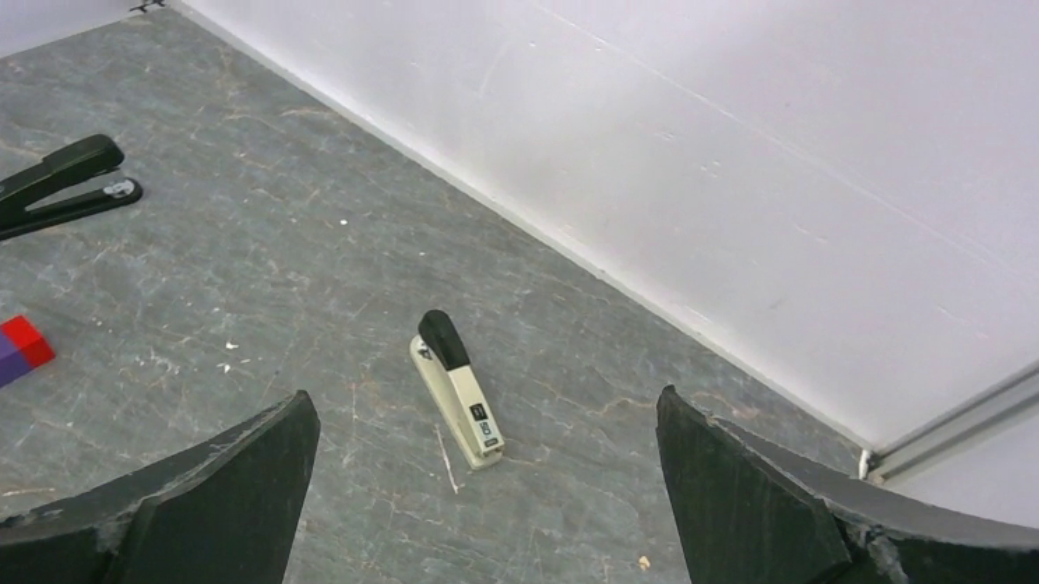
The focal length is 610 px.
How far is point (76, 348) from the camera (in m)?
0.535
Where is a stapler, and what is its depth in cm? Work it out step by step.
Pixel: (48, 185)
Endpoints: (40, 163), (59, 223)
Size in the image = √((59 - 40)² + (223 - 163)²) = 63 px
Physical size ≈ 6.0 cm
Distance = focal length · physical size / size in the image = 610 · 6.0 / 63 = 58.1 cm
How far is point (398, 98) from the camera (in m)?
0.779
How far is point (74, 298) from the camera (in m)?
0.563
